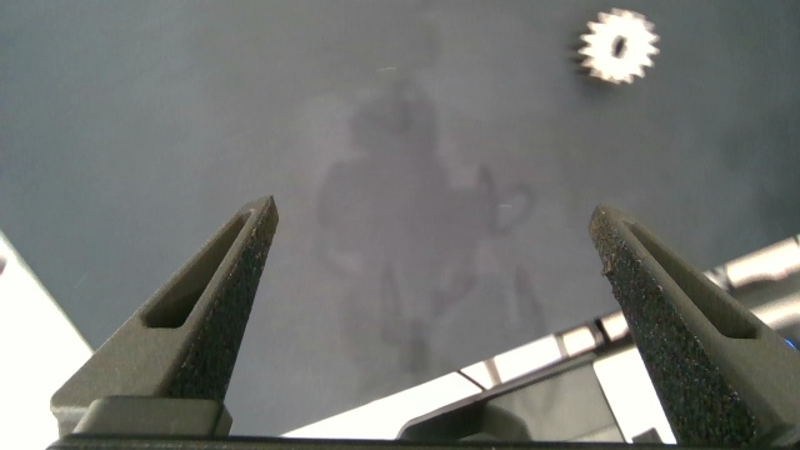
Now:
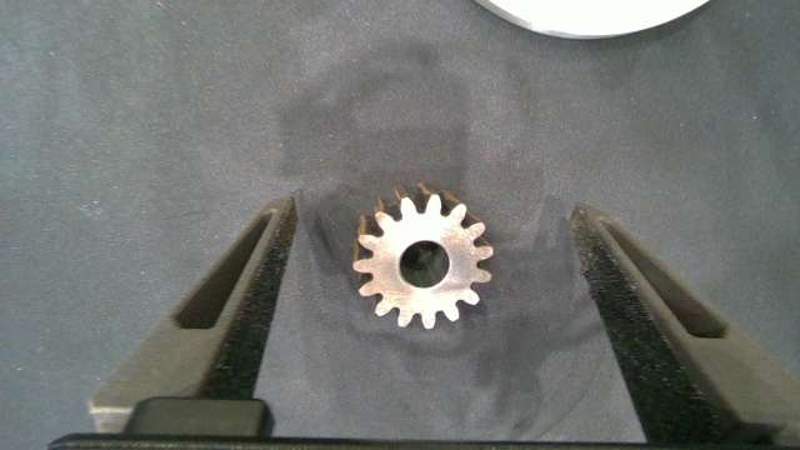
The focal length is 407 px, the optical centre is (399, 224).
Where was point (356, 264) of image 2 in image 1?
[586, 36]
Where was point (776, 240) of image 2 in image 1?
[780, 106]
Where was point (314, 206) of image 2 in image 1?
[554, 19]
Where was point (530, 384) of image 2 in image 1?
[625, 157]
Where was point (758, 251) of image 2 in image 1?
[768, 110]
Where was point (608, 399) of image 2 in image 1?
[663, 180]
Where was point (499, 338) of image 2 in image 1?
[618, 122]
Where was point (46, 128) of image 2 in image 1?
out of view
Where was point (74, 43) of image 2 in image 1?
out of view
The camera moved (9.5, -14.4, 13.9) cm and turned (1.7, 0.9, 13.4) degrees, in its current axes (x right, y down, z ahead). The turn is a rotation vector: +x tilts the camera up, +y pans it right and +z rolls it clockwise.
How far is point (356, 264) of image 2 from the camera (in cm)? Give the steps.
Match in image 1: (586, 36)
Lens distortion: small
Corrected for the turn = (586, 36) rotated by (-1.7, -0.9, -13.4) degrees = (530, 15)
Parallax in y = 15 − 264 = -249 px
Pixels from centre = 15 − 224 = -209 px
Depth = (focal length × move down − pixels from centre × move ahead) ÷ parallax = (407 × (-14.4) − (-209) × 13.9) ÷ (-249) = (-5860.8 − (-2905.1)) ÷ (-249) = -2955.7 ÷ (-249) = 11.9 cm
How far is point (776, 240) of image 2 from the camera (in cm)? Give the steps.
Match in image 1: (780, 106)
Lens distortion: small
Corrected for the turn = (780, 106) rotated by (-1.7, -0.9, -13.4) degrees = (729, 38)
Parallax in y = 38 − 240 = -202 px
Pixels from centre = 38 − 224 = -186 px
Depth = (focal length × move down − pixels from centre × move ahead) ÷ parallax = (407 × (-14.4) − (-186) × 13.9) ÷ (-202) = (-5860.8 − (-2585.4)) ÷ (-202) = -3275.4 ÷ (-202) = 16.2 cm
